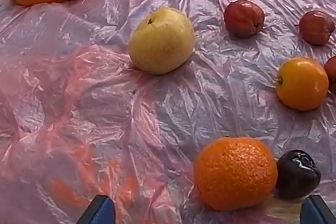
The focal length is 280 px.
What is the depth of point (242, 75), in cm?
20.4
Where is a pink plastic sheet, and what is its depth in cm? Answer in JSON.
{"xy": [45, 99], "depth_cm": 17.5}
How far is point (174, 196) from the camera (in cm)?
14.9
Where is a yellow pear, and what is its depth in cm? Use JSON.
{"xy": [162, 40], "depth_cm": 18.8}
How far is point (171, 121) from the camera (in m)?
0.177
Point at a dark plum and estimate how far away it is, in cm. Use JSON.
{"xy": [298, 174], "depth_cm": 14.8}
